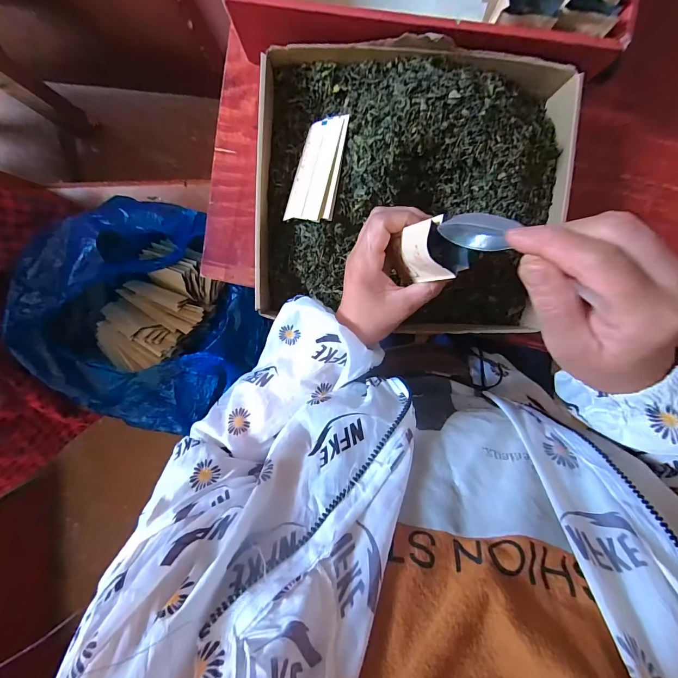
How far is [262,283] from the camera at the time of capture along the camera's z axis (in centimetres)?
38.0

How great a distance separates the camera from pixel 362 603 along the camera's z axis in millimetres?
168

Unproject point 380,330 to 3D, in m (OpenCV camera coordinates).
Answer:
(0.038, -0.008, 0.320)

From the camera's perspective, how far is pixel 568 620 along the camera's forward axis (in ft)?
0.55

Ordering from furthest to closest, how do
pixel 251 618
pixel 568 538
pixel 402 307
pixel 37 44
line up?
pixel 37 44, pixel 402 307, pixel 568 538, pixel 251 618

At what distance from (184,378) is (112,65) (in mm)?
954

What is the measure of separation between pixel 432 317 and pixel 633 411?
23.1 centimetres

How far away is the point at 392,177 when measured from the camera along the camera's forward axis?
0.35m

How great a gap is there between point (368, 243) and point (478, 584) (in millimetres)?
241

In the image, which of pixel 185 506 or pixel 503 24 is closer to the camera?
pixel 185 506

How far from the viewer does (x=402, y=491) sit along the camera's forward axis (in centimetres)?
22.0

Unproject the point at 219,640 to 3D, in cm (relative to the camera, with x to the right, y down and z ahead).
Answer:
(-5.6, 14.2, 16.0)

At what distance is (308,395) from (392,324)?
4.32 inches

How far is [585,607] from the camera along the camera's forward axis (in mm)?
172

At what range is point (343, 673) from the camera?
0.491 feet

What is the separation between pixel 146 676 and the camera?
0.14 m

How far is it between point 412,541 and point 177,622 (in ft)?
0.41

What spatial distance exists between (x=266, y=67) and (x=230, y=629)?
1.497 feet

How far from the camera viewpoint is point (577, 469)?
231mm

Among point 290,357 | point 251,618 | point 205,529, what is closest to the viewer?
point 251,618

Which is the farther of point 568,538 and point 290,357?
point 290,357

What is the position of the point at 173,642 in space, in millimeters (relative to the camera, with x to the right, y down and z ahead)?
(-75, 137, 154)
